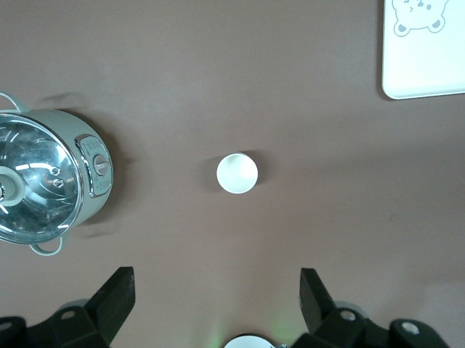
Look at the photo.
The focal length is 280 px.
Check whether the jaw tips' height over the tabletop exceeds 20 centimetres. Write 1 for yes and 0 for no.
1

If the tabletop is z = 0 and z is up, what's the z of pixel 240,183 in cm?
6.2

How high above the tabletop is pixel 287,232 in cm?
0.0

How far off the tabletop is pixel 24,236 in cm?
13.0

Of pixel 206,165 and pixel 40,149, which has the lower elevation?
pixel 206,165

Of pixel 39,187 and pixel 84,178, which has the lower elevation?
pixel 39,187

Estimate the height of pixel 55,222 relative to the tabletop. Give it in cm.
10.7

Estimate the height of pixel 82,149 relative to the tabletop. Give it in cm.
10.9

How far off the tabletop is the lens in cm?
59.9

